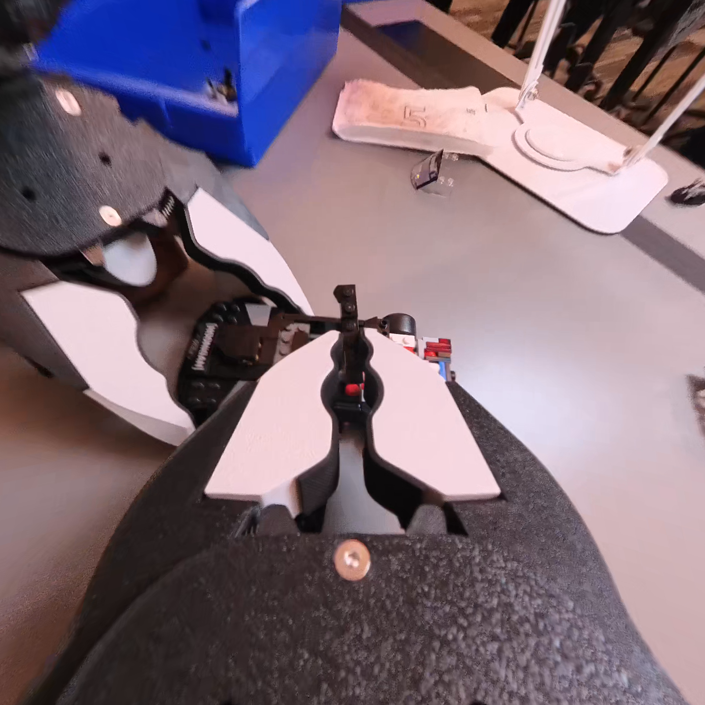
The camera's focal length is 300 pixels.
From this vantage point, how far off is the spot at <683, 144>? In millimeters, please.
1677
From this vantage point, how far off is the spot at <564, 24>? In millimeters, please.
1382
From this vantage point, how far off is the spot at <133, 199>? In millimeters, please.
125
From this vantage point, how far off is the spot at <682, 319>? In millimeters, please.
239
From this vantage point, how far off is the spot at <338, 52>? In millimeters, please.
392
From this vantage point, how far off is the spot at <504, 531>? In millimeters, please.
57
